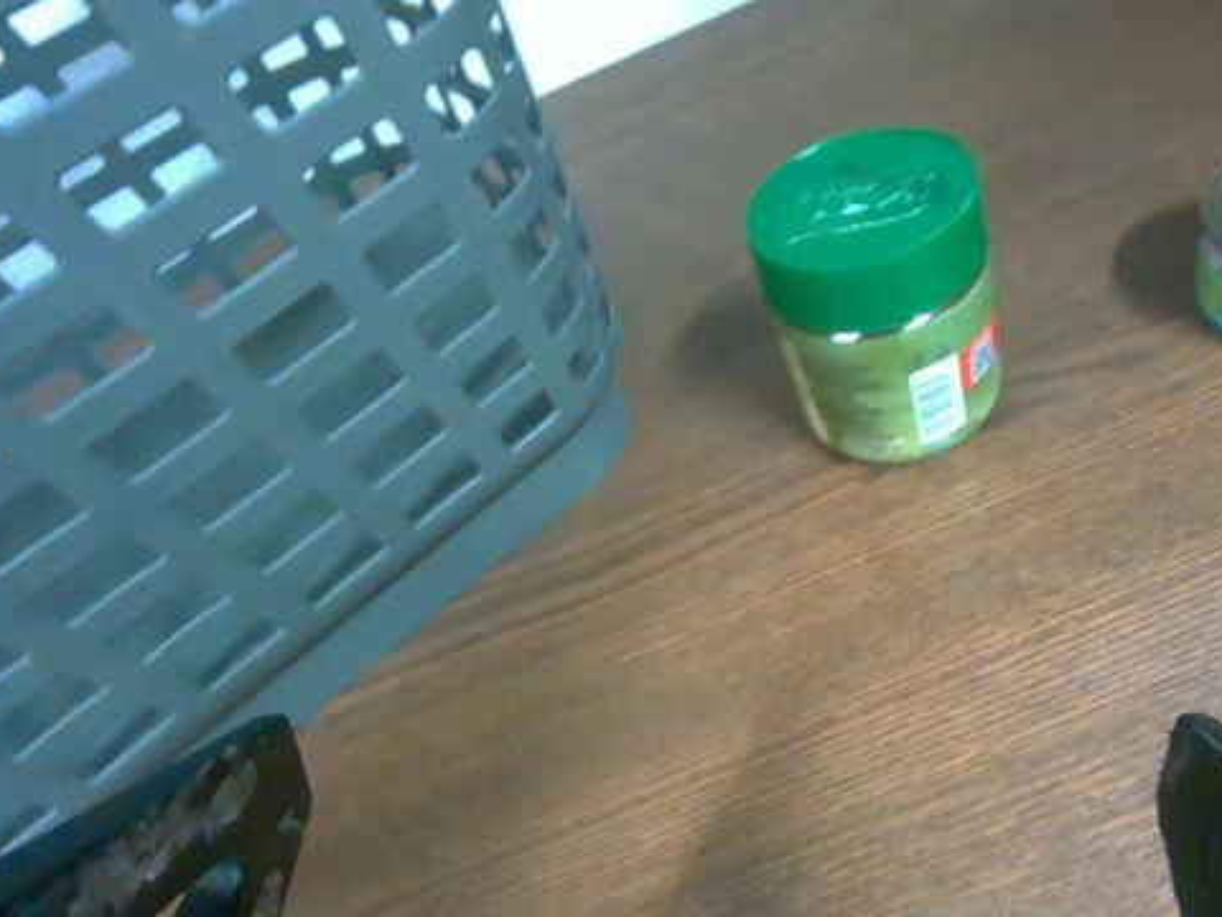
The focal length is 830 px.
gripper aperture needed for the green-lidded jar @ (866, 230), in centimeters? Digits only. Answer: 6.1
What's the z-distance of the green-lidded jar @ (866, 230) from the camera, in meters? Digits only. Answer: 0.221
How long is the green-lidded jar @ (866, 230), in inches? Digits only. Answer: 3.9
